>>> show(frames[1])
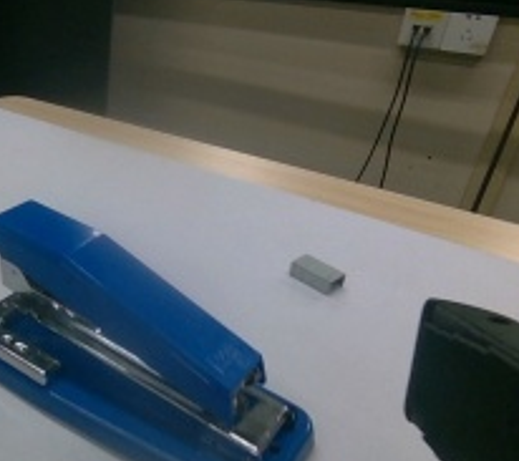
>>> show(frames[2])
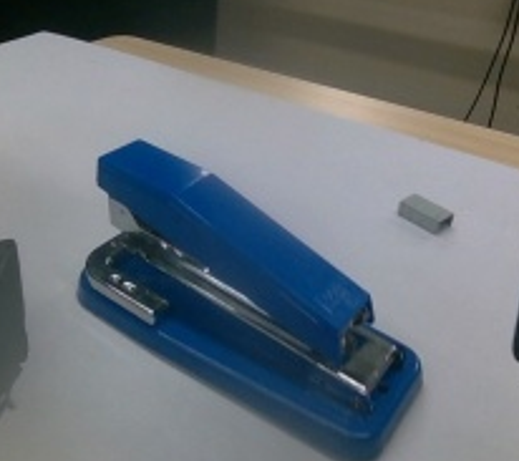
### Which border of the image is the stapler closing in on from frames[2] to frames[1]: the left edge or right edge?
left edge

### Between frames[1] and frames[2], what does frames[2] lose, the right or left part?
right

